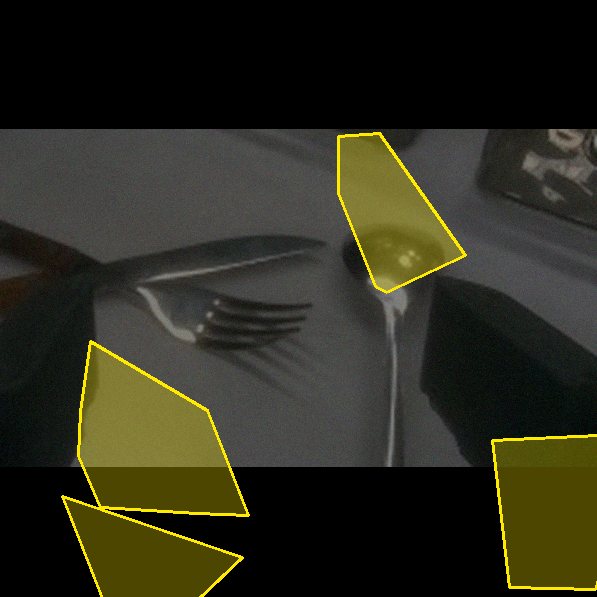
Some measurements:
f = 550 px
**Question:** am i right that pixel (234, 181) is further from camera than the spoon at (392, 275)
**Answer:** yes

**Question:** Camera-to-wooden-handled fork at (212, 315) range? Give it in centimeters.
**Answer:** 21 centimeters

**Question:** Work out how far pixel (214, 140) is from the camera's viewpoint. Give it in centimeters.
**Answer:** 27 centimeters

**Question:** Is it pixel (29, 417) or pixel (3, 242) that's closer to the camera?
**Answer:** pixel (29, 417)

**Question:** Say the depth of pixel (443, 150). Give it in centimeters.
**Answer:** 26 centimeters

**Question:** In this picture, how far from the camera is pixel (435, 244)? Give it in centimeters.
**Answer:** 22 centimeters

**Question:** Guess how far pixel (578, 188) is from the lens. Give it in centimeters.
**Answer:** 21 centimeters

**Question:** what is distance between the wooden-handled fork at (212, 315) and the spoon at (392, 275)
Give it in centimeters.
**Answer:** 7 centimeters

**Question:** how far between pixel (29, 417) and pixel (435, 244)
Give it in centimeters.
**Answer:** 18 centimeters

